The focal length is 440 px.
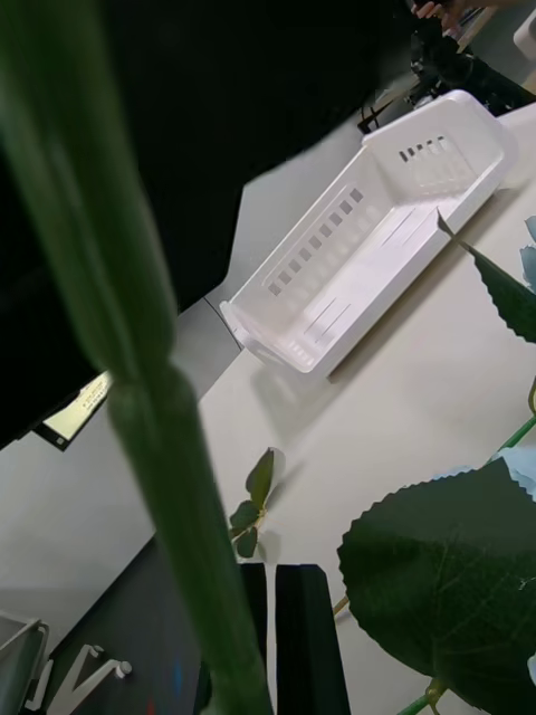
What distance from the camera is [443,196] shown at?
60.5cm

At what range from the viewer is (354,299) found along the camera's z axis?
0.616 meters

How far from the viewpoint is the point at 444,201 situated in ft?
1.955

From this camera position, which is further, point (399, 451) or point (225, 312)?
point (225, 312)

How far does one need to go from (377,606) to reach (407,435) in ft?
0.696

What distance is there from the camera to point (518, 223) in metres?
0.439

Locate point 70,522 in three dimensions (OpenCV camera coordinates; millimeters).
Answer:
(-1106, 945, 2521)

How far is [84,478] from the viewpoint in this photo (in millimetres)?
2472

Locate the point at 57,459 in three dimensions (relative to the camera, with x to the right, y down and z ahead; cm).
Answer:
(-112.9, 55.6, 240.8)

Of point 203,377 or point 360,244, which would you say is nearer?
point 360,244

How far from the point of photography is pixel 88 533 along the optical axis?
2.569 metres

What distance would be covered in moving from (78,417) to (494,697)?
191.4 cm

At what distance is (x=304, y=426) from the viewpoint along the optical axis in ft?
1.678

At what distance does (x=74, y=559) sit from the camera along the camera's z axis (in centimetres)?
258.9

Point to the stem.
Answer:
(134, 336)

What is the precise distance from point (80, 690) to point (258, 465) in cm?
218.2

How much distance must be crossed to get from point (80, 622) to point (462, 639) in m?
3.236

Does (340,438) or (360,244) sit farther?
(360,244)
